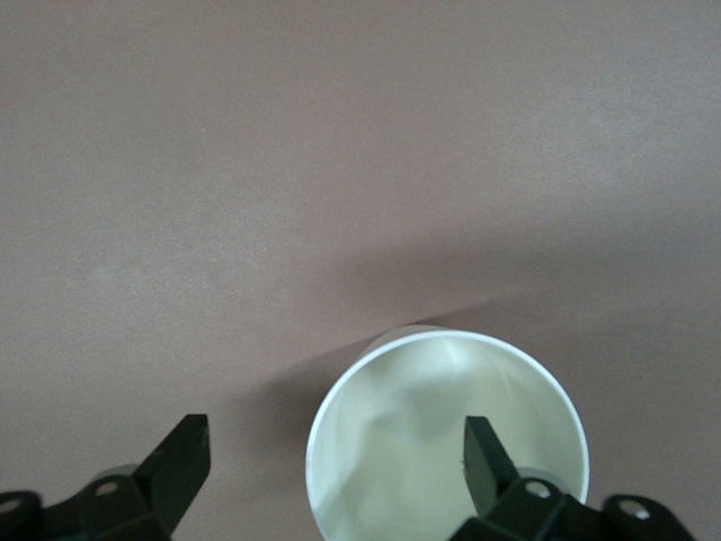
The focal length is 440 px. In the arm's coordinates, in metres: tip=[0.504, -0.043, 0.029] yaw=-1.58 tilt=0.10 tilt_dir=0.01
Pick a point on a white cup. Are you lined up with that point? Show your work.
White cup: pixel (384, 457)
Where the gripper would land: (336, 440)
Error right in the picture ≈ 0.018 m
Error up in the picture ≈ -0.016 m
Picture right, in the arm's axes = (cos(yaw), sin(yaw)) = (cos(-1.58), sin(-1.58)) = (-0.009, -1.000)
Picture up, in the arm's axes = (-sin(yaw), cos(yaw)) = (1.000, -0.009)
Move = error right × picture right + error up × picture up = 0.018 × (-0.009, -1.000) + (-0.016) × (1.000, -0.009) = (-0.016, -0.018) m
Target = tip + move = (0.504, -0.043) + (-0.016, -0.018) = (0.488, -0.061) m
Distance to move = √((-0.016)² + (-0.018)²) = 0.024 m
Lined up (within 0.02 m)? 0.024 ≥ 0.02, so no
